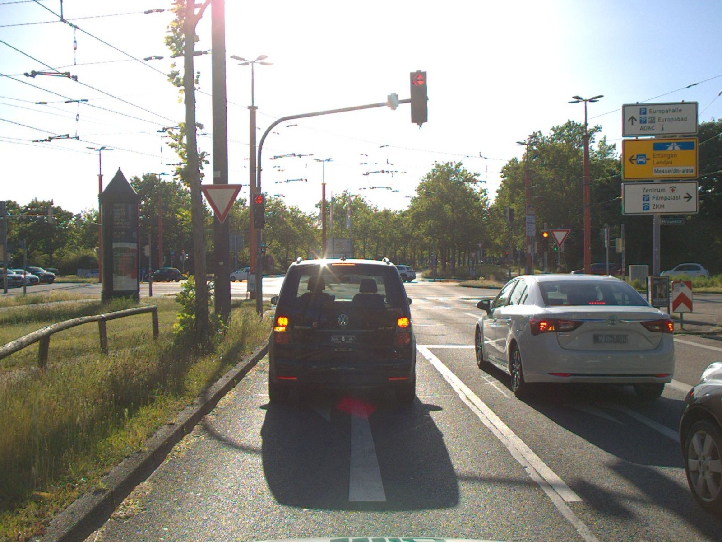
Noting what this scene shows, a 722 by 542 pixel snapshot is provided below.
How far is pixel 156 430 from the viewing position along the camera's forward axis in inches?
242

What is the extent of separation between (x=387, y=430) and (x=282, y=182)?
26613mm

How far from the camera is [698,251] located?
6806 cm

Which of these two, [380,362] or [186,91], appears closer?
[380,362]

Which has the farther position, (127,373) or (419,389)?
(419,389)

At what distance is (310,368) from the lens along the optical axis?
7880mm

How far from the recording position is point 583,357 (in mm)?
8163

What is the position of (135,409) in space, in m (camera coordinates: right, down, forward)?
(-2.17, 1.27, 6.99)

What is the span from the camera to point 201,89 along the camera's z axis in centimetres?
1233

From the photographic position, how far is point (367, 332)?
8.08m

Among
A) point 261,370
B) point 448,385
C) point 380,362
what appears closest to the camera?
point 380,362

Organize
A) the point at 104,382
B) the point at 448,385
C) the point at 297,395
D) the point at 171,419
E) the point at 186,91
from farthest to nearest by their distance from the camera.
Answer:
1. the point at 186,91
2. the point at 448,385
3. the point at 297,395
4. the point at 104,382
5. the point at 171,419

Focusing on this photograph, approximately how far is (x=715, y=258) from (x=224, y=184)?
6309 centimetres

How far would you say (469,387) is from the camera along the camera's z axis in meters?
9.56

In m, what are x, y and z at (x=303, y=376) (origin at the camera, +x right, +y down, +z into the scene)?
(-0.64, 1.09, 7.97)

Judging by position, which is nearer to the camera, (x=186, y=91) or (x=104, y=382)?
(x=104, y=382)

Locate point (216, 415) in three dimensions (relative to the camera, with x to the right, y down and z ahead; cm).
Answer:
(-150, 143, 754)

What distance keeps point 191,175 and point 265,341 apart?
11.4 ft

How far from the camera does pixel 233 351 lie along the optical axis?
11985 millimetres

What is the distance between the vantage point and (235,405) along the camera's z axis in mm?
8225

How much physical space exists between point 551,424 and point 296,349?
2780 mm

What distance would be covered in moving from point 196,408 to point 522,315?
4.12m

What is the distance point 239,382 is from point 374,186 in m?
27.8
